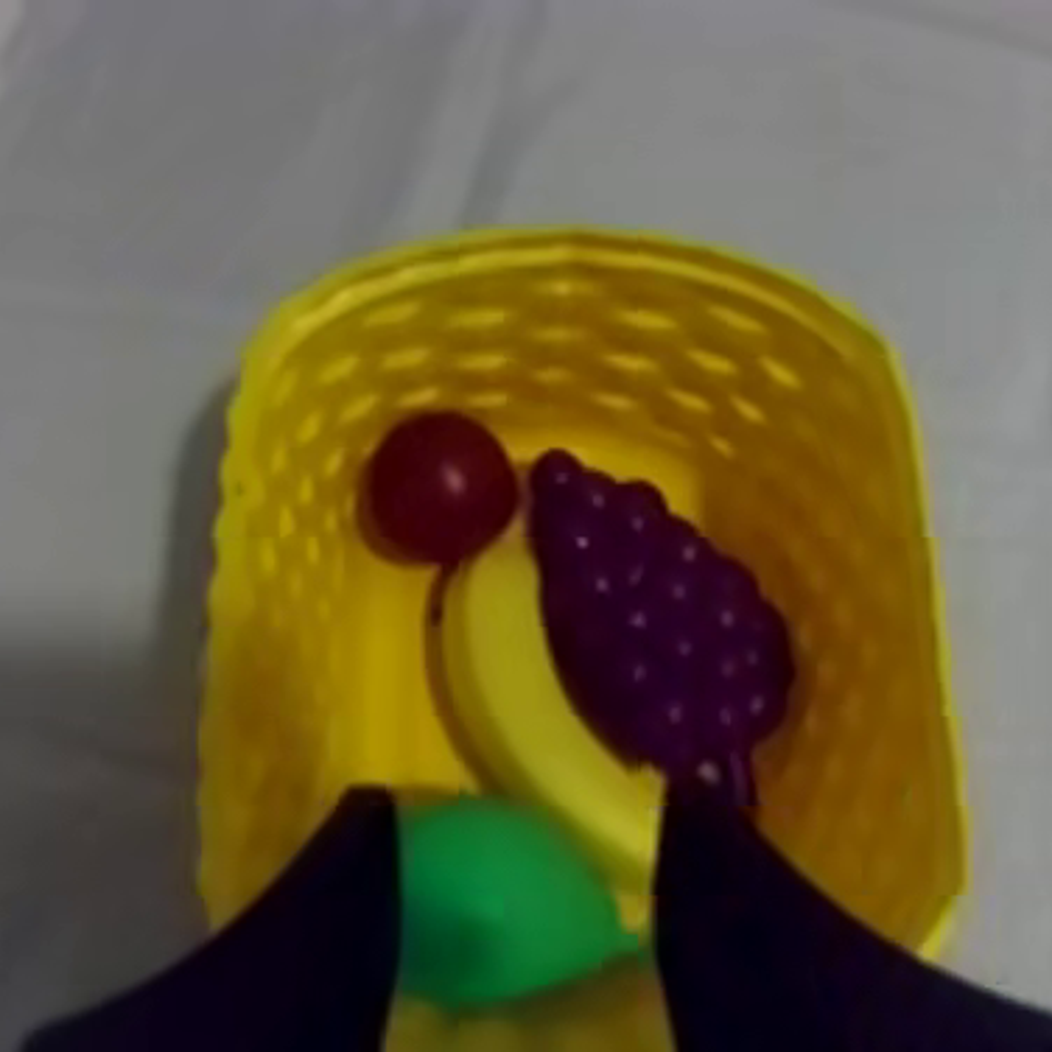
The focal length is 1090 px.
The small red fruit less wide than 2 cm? No.
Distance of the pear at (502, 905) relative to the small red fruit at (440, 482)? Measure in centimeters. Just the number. 14.0
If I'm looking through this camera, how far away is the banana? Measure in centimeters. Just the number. 34.0
